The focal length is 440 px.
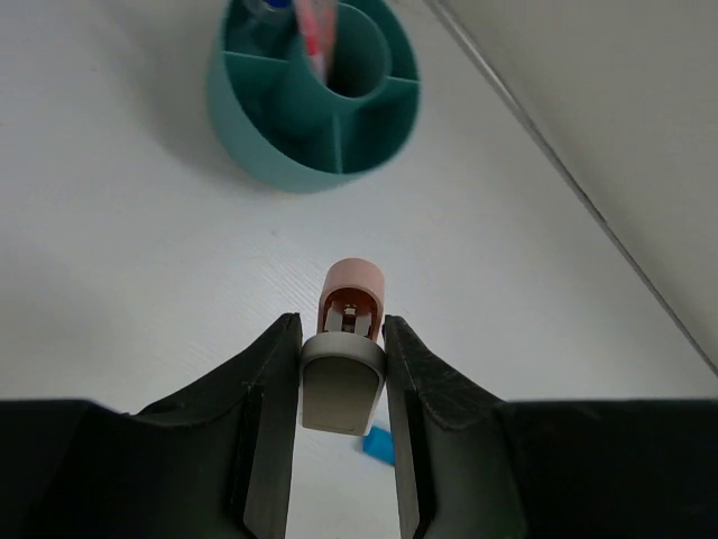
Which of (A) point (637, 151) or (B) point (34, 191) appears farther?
(A) point (637, 151)

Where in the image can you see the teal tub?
(282, 152)

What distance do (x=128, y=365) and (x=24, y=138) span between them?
17.0cm

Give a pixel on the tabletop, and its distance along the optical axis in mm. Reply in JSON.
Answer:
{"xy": [136, 258], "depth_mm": 323}

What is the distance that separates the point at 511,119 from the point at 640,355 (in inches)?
15.16

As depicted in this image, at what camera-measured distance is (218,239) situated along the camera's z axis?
351mm

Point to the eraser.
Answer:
(342, 383)

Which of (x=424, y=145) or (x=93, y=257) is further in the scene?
(x=424, y=145)

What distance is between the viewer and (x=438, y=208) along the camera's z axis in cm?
45.6

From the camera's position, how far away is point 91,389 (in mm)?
307

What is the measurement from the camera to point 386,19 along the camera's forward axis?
325mm

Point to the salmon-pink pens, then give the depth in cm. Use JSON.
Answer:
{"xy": [315, 32], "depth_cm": 25.0}

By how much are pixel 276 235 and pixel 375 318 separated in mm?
249

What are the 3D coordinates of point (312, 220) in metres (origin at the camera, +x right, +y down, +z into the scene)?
(-0.044, -0.049, 0.389)

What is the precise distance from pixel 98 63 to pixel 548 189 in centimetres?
47.7

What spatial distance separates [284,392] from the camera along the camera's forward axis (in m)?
0.082

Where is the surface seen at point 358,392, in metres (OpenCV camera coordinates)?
(-0.001, 0.022, 0.082)

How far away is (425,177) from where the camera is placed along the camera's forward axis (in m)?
0.450

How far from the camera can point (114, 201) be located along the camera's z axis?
1.041ft

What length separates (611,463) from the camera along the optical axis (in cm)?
3.2

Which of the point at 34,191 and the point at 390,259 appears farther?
the point at 390,259
